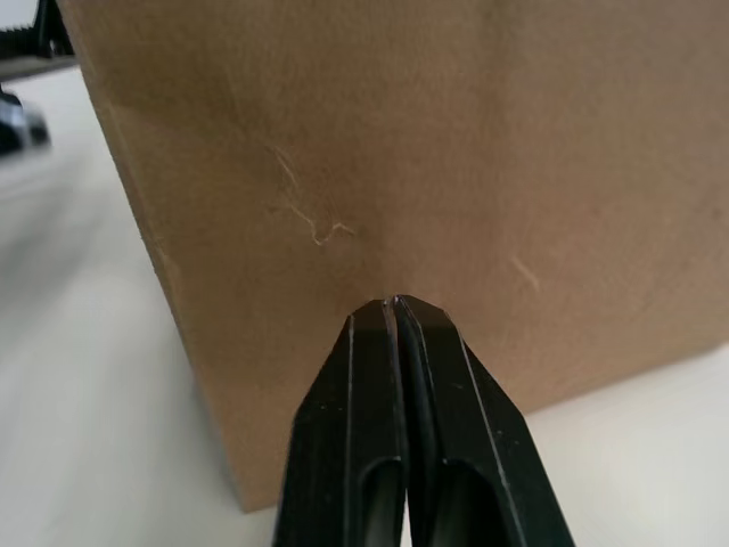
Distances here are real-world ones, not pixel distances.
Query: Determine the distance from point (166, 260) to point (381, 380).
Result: 4.3 cm.
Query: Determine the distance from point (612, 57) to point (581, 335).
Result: 7.4 cm.
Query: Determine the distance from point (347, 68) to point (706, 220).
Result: 10.0 cm.
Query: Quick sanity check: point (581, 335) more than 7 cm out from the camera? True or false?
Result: True.
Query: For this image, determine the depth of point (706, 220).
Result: 11.1 cm.
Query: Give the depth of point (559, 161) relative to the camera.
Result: 8.9 cm.
